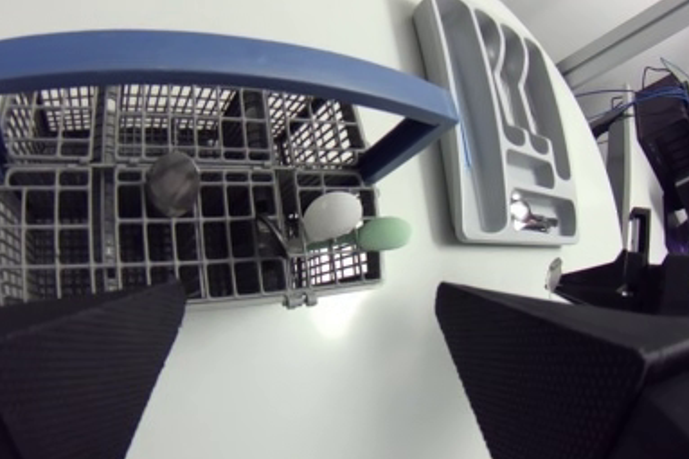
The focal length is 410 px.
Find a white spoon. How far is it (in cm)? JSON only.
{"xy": [331, 216], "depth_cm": 20.9}
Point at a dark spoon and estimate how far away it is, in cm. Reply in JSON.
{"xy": [175, 179], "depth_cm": 18.7}
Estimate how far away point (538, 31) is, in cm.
96.8
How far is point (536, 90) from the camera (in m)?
0.617
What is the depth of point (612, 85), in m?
1.128
